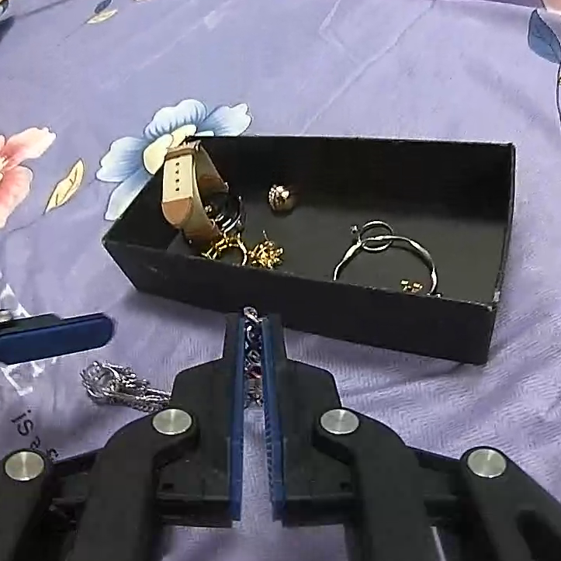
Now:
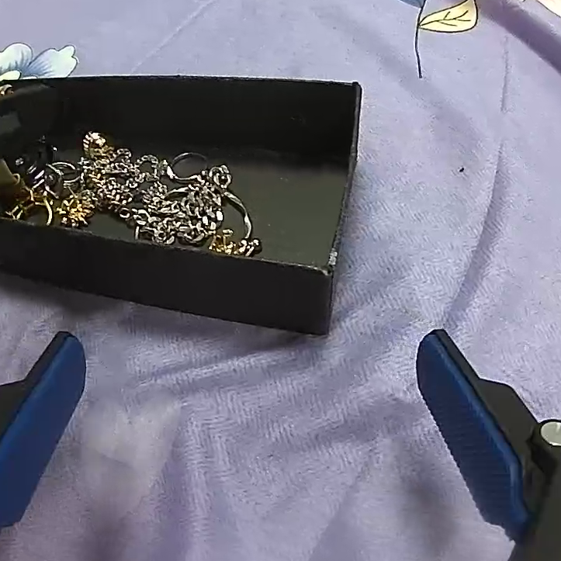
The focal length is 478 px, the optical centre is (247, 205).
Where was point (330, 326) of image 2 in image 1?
[488, 356]
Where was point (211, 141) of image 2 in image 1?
[383, 195]
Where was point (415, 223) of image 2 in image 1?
[560, 267]
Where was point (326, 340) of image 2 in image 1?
[484, 368]
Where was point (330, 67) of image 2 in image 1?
[483, 125]
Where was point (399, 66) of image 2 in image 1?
[544, 122]
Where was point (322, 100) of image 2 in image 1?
[481, 160]
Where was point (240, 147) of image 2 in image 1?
[409, 201]
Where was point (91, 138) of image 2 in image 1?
[277, 191]
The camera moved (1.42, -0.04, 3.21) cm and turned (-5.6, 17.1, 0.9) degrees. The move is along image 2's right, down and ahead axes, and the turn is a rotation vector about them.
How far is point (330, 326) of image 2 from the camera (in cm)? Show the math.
Same point in image 1: (488, 356)
Lens distortion: too large to triangulate
Depth ≈ 16.5 cm
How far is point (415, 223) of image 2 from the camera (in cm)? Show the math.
Same point in image 1: (560, 267)
Lens distortion: too large to triangulate
Depth ≈ 18.6 cm
